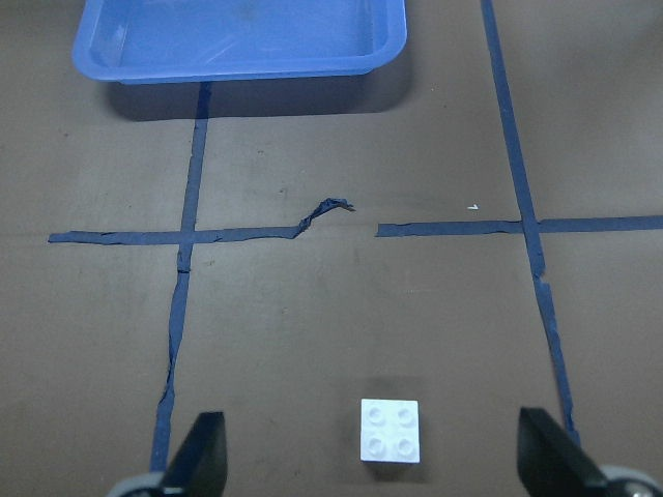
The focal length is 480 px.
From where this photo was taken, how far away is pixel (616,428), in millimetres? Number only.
277
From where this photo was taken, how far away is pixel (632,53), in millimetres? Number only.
386
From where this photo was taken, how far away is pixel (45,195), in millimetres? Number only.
365
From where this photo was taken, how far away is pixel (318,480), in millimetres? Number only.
276
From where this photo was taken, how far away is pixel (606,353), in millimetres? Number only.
294
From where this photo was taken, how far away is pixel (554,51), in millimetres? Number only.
392
